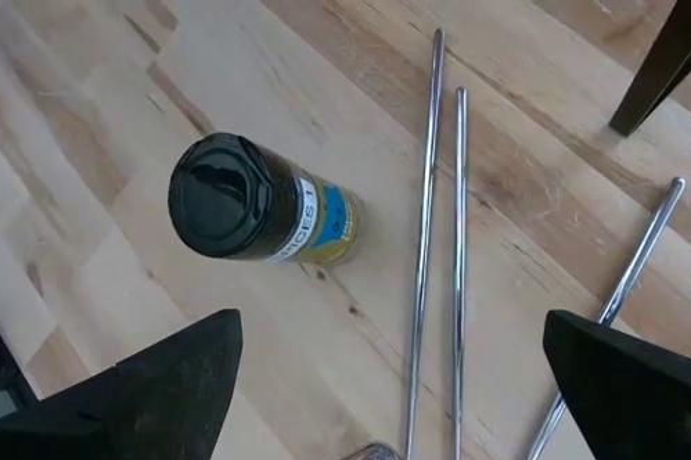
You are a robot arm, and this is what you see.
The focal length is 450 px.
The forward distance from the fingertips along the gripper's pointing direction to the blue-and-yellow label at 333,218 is 9.9cm.
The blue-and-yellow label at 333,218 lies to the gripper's left.
